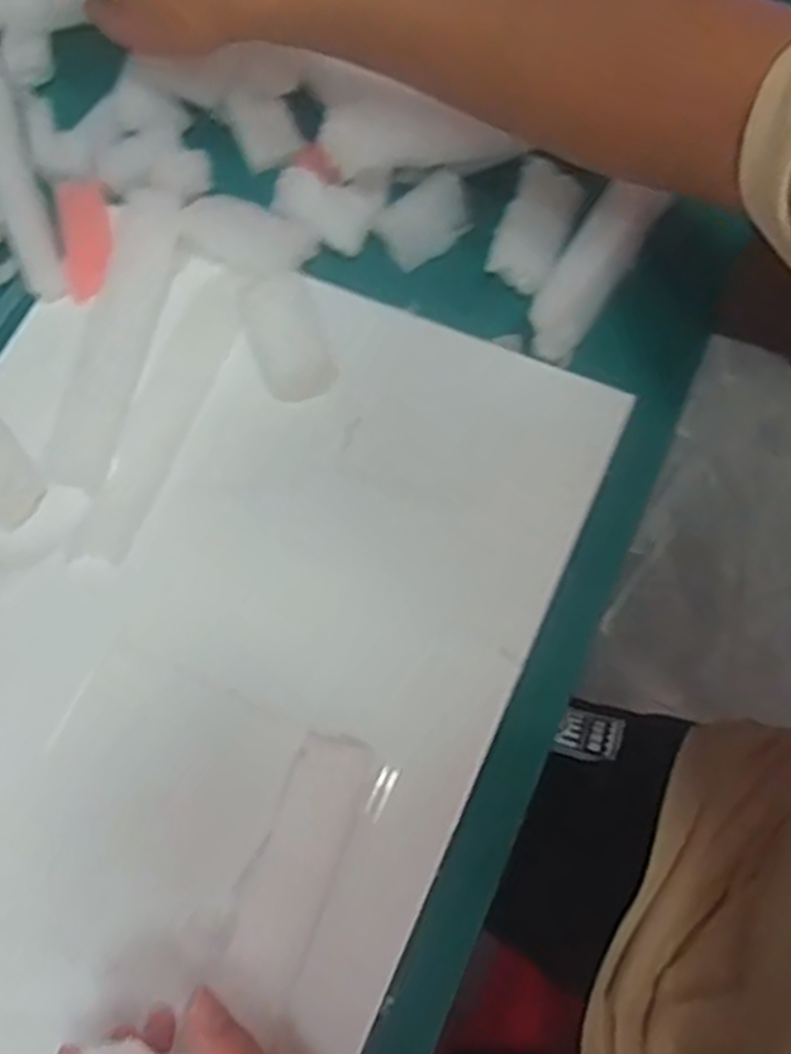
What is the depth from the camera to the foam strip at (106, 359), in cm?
46.0
